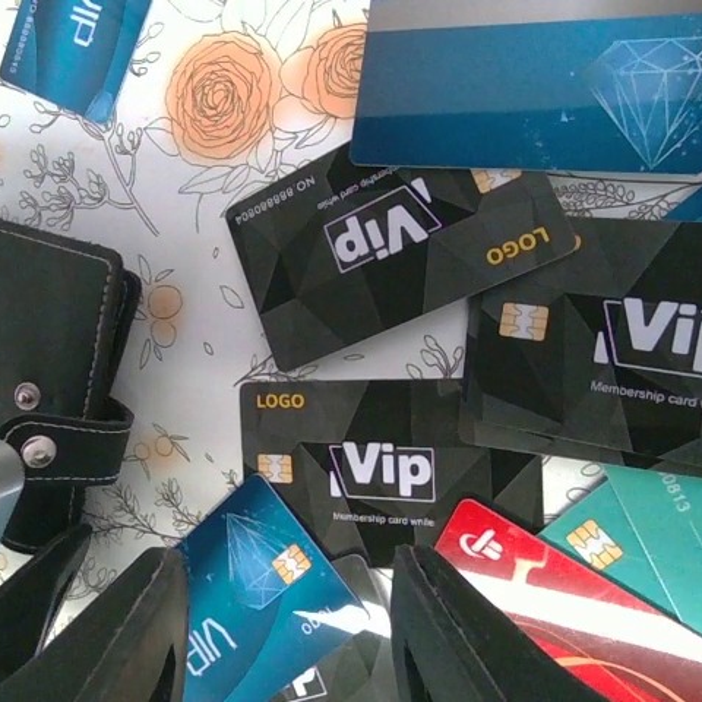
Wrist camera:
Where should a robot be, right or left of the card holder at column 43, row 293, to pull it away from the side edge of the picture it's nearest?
Right
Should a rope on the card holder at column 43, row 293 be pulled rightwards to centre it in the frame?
Yes
